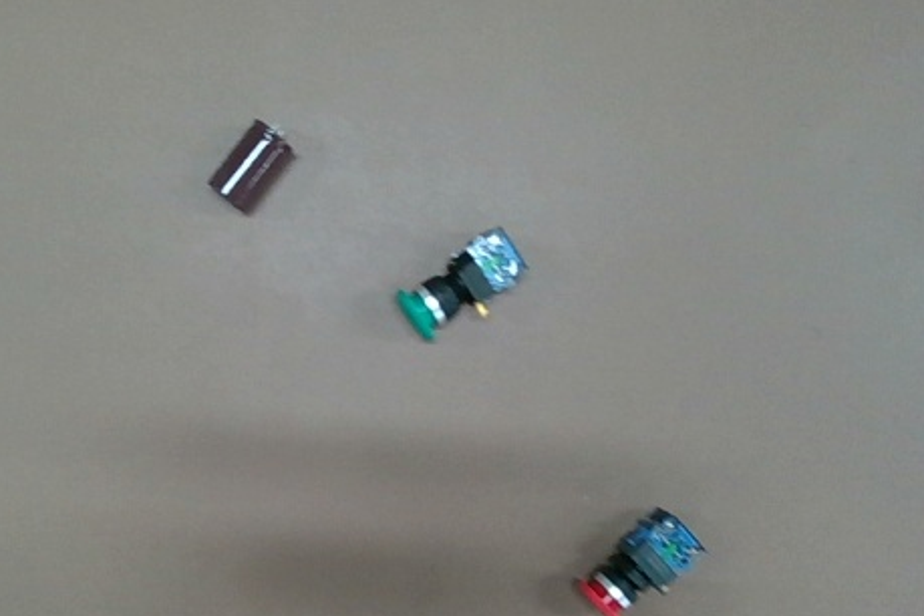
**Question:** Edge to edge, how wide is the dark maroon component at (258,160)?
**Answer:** 3.2 cm

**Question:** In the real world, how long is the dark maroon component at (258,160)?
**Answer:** 5.3 cm

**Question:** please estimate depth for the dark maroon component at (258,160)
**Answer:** 48.0 cm

